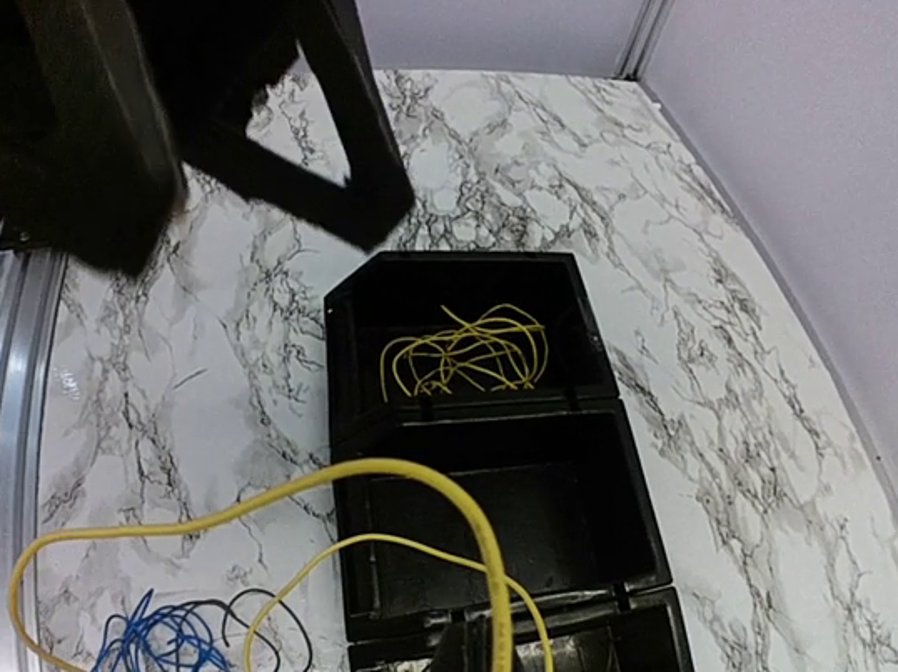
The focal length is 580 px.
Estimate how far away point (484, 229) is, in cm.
52.3
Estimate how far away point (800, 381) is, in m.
0.50
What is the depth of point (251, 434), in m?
0.38
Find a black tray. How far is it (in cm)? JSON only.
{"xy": [393, 299], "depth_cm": 41.3}
